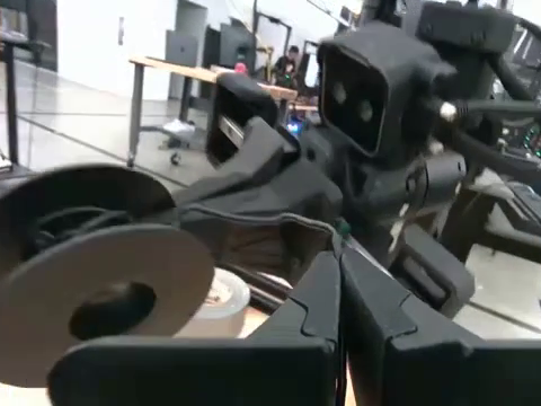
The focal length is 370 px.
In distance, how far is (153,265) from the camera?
0.12 metres

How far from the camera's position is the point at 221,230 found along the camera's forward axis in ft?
0.48

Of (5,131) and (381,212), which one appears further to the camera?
(5,131)

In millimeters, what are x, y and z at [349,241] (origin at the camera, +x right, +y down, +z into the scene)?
(36, 18, 162)

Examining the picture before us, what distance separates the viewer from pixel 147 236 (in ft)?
0.38

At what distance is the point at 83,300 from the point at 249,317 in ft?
1.65

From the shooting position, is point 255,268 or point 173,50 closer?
point 255,268

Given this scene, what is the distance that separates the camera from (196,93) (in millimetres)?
3433

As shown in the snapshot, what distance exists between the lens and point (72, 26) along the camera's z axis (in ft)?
16.70

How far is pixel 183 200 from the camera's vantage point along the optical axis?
150 mm

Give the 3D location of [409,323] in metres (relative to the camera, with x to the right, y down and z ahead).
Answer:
(0.024, 0.021, 0.061)

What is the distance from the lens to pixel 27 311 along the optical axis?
0.10 meters

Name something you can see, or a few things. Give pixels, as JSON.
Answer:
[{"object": "cord", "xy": [331, 229]}]

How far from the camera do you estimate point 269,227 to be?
0.16m

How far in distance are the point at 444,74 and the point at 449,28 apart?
0.195 ft

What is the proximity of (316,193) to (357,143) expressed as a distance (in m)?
0.04

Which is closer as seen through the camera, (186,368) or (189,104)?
(186,368)

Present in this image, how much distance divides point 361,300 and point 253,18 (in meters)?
4.88
